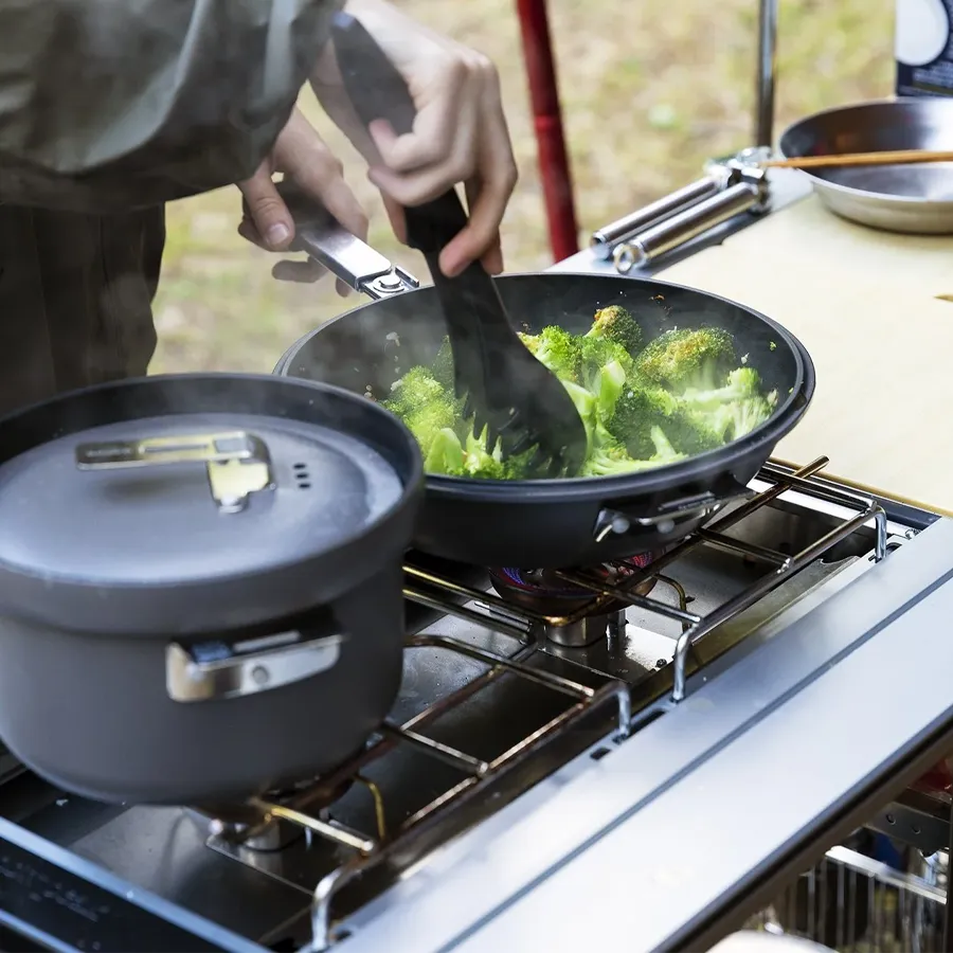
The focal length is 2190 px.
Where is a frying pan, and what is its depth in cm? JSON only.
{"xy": [546, 503], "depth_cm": 96.8}
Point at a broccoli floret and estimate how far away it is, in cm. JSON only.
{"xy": [688, 359], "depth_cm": 114.3}
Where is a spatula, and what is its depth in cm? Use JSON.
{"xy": [471, 292], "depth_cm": 104.7}
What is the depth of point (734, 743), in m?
0.969
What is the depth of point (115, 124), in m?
0.966
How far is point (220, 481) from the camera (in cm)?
88.4
